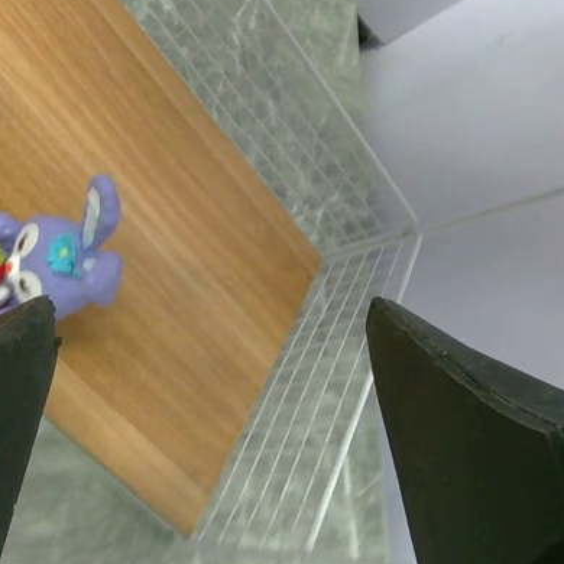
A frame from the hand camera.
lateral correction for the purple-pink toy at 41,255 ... left
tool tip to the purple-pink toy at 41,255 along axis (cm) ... 3.6
